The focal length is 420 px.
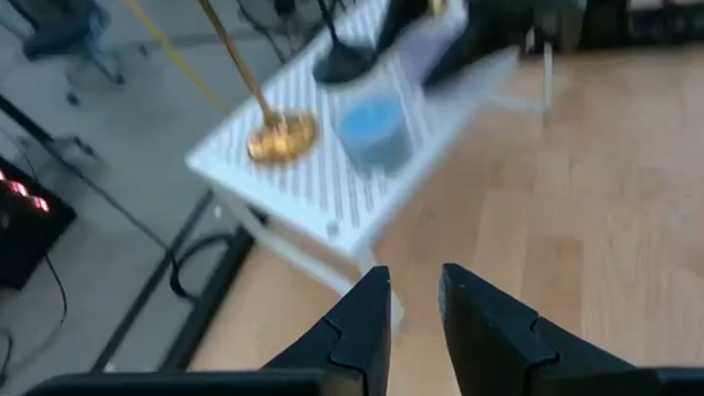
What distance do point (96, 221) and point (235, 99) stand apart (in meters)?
0.984

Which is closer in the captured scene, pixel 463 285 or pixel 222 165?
pixel 463 285

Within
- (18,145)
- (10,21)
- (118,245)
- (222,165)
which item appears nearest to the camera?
(222,165)

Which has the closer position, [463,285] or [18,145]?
[463,285]

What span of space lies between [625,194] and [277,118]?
334 mm

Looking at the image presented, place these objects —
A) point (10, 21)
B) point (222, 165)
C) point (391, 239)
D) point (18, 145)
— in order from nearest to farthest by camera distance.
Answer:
point (222, 165), point (391, 239), point (18, 145), point (10, 21)

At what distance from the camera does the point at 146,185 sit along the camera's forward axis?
7.264ft

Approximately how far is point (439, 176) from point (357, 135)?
215 mm

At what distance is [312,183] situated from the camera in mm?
327

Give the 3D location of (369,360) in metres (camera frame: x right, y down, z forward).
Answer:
(0.003, 0.025, 0.062)

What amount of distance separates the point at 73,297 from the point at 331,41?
1943mm

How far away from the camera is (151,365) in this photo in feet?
4.847

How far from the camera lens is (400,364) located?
13.87 inches

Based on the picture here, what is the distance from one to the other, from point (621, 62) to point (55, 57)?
3.557m

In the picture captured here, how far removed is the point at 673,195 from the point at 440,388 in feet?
0.913

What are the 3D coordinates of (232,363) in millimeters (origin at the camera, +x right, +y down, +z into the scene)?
(-116, 162, 408)

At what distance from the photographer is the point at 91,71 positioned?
3439mm

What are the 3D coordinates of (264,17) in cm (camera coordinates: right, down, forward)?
(-50.8, -106.3, 248.0)

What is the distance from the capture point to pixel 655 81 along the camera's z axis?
17.96 inches

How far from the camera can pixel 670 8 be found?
19.13 inches

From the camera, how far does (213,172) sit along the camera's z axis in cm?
37.6

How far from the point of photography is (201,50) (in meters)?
3.085

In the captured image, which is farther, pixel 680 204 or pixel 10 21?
pixel 10 21
